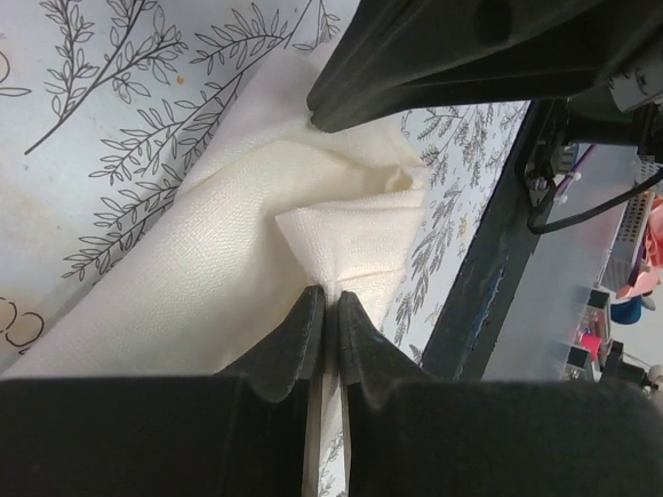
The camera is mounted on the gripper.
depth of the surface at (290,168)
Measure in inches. 6.0
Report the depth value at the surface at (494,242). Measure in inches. 13.7
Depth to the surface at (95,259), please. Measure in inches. 4.9
